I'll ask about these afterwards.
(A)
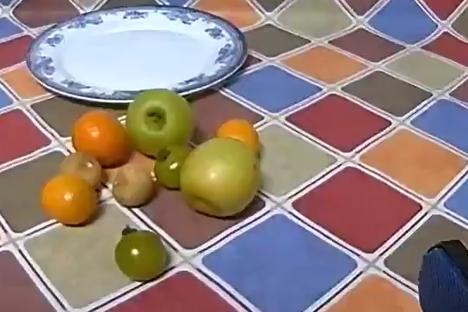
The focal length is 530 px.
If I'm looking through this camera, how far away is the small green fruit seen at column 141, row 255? about 281 millimetres
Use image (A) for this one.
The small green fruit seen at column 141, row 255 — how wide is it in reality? about 31 millimetres
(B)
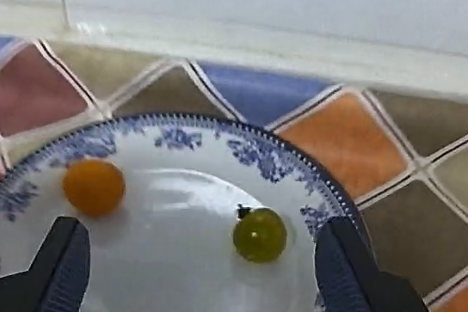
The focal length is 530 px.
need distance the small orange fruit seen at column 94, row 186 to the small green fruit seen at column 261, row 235 about 97 millimetres
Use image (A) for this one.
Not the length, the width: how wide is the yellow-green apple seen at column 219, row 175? about 51 millimetres
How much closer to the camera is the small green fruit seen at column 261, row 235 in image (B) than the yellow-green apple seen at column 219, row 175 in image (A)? 56 millimetres
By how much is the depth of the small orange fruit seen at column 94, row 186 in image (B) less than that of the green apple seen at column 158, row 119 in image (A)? 85 millimetres
